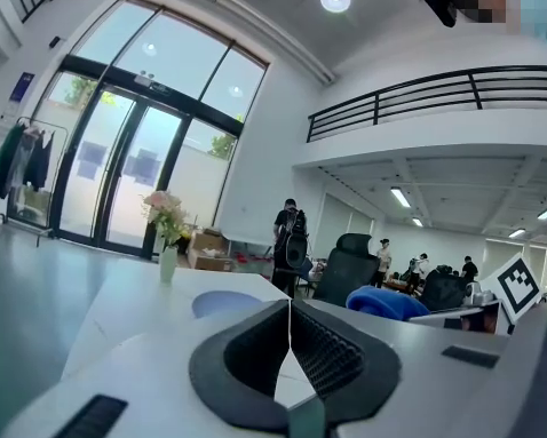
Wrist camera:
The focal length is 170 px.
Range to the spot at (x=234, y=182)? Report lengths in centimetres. 288.2 cm
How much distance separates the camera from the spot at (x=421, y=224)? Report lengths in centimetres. 444.1 cm
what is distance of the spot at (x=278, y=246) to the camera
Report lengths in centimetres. 244.2 cm
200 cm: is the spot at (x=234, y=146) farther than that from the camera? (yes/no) Yes
